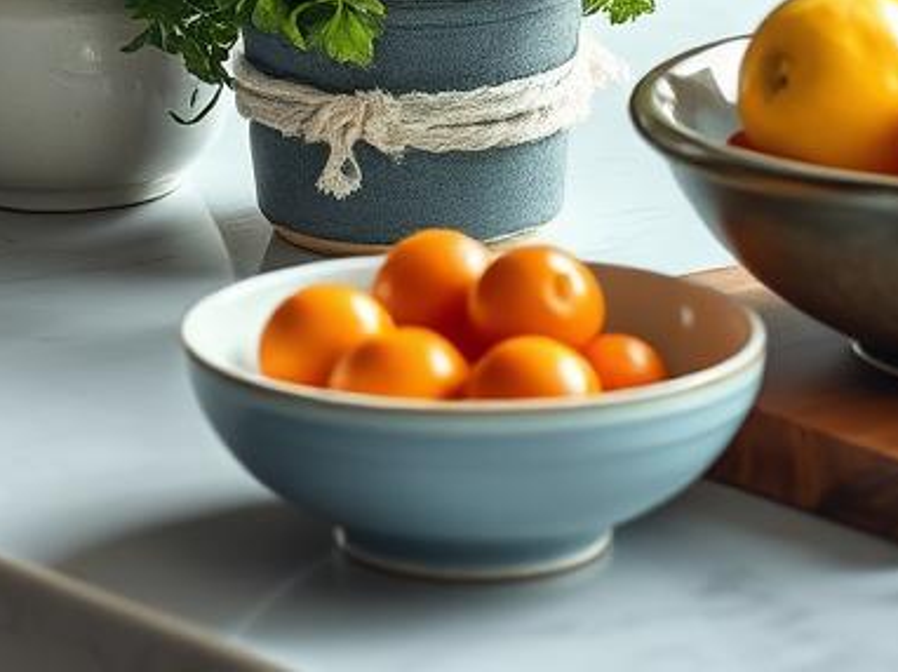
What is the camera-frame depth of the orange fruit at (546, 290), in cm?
210.1
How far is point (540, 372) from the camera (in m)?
2.07
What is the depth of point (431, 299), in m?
2.13
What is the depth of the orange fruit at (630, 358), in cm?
209.6
